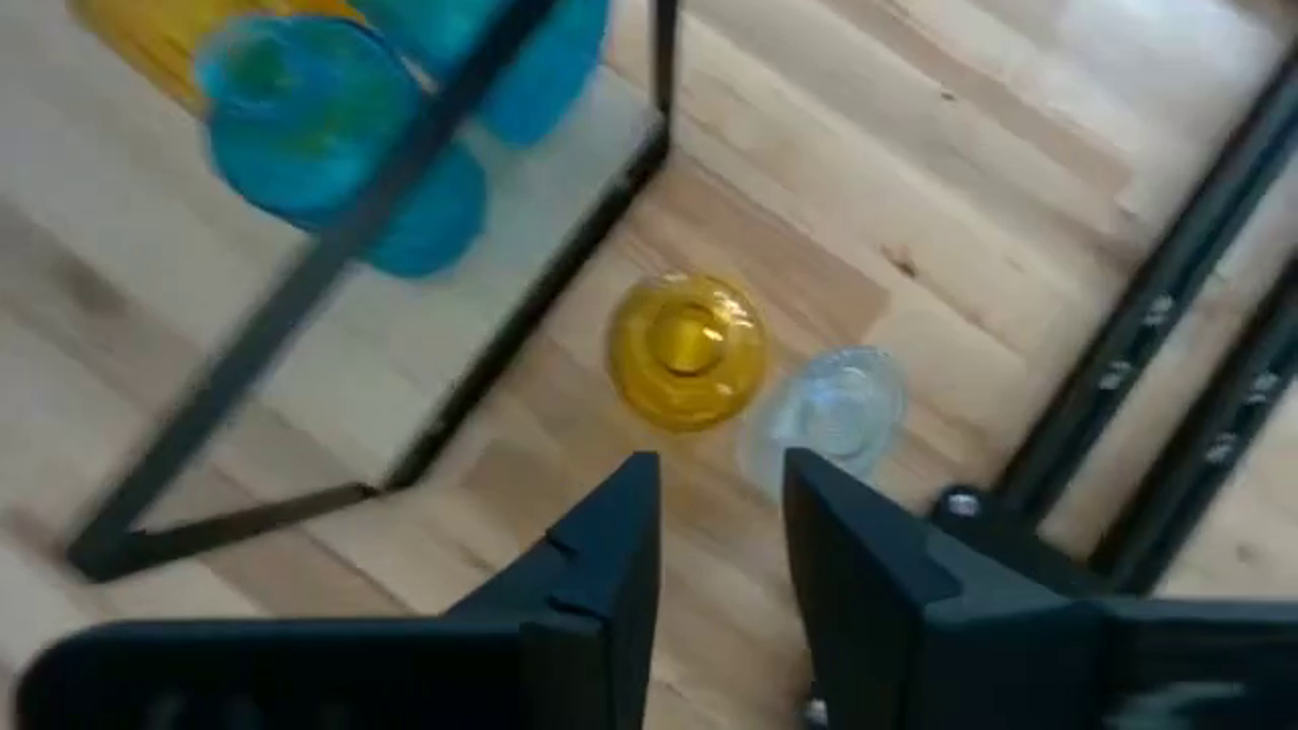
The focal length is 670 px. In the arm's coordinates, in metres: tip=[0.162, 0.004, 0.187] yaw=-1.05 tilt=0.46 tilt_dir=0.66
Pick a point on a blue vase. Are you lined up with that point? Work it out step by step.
Blue vase: at (309, 88)
Spot straight below the gripper: (714, 445)
Gap right in the image ≈ -0.112 m
Gap up in the image ≈ 0.101 m
Image right, in the arm's axes = (cos(yaw), sin(yaw)) = (cos(-1.05), sin(-1.05)) = (0.498, -0.867)
Image up, in the arm's axes = (-sin(yaw), cos(yaw)) = (0.867, 0.498)
Move = gap right × image right + gap up × image up = -0.112 × (0.498, -0.867) + 0.101 × (0.867, 0.498) = (0.032, 0.147) m
Target = tip + move = (0.162, 0.004) + (0.032, 0.147) = (0.194, 0.151) m
Length of the move = √(0.032² + 0.147²) = 0.150 m
Lined up (within 0.02 m)? 0.150 ≥ 0.02, so no
